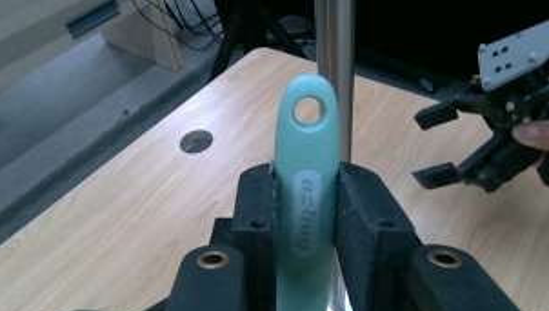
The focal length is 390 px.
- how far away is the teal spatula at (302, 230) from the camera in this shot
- about 111 mm
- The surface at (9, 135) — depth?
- about 1687 mm
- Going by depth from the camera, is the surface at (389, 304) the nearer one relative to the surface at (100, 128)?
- yes
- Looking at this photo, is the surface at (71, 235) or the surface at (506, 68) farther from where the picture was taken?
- the surface at (71, 235)
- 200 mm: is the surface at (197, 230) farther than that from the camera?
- yes
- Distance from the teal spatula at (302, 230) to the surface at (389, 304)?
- about 36 mm
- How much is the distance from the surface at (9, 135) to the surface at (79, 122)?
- about 309 mm
